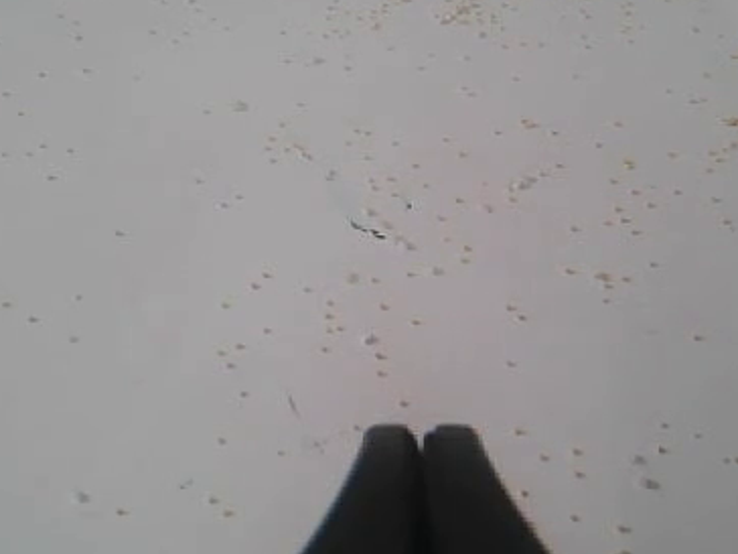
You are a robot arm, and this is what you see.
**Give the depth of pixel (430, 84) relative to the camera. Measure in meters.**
~0.373 m

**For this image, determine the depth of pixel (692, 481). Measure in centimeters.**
~25.2 cm

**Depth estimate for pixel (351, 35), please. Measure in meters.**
~0.401 m

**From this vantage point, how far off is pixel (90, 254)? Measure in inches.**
~13.1 in

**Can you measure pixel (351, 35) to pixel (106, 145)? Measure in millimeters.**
~106 mm

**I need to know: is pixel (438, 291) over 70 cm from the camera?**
no

